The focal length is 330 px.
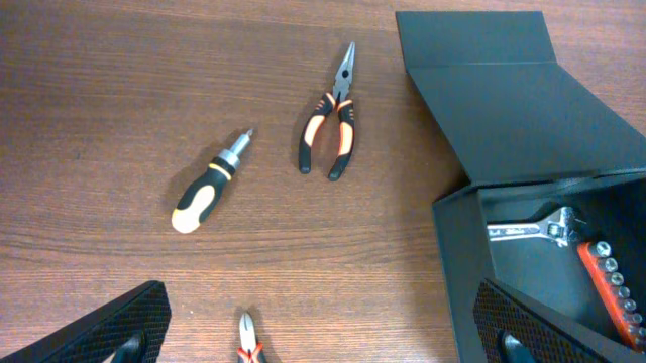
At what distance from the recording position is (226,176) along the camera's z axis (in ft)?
1.013

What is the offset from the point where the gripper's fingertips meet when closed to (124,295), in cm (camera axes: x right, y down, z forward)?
(-4.8, -0.5, -1.5)

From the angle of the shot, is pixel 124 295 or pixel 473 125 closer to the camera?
pixel 124 295

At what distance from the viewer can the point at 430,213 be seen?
13.55 inches

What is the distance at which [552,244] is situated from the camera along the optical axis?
351 mm

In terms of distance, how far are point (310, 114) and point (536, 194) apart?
0.252 metres

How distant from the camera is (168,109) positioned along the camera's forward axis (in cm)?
34.0

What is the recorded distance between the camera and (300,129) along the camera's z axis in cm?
35.1

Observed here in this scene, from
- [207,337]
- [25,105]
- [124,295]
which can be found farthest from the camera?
[25,105]

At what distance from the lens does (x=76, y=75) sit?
338mm

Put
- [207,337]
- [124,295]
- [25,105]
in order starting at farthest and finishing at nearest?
[25,105], [207,337], [124,295]

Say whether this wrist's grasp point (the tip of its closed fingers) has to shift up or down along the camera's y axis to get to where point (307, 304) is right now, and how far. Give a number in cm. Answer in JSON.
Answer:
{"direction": "down", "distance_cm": 8.1}

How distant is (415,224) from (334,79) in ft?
0.601

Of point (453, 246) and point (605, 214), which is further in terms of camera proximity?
point (605, 214)

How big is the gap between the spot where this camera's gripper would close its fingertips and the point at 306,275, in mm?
227

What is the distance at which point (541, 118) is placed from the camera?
1.062 ft

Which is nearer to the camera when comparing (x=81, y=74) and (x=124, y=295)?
(x=124, y=295)

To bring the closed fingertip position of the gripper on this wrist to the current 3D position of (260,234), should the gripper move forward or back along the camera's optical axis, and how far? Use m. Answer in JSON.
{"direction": "forward", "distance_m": 0.224}

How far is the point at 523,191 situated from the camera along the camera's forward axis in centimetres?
32.4

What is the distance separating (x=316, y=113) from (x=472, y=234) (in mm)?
187

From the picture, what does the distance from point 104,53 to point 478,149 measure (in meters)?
0.389

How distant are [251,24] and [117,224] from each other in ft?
0.846

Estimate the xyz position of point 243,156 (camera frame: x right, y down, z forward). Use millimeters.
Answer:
(-81, -26, 336)

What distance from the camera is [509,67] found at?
39.3 centimetres

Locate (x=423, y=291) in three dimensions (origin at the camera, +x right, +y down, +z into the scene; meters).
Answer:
(0.099, 0.109, 0.323)

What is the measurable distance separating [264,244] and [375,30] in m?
0.282

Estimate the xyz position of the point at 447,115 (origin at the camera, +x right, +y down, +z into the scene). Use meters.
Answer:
(0.118, -0.063, 0.310)
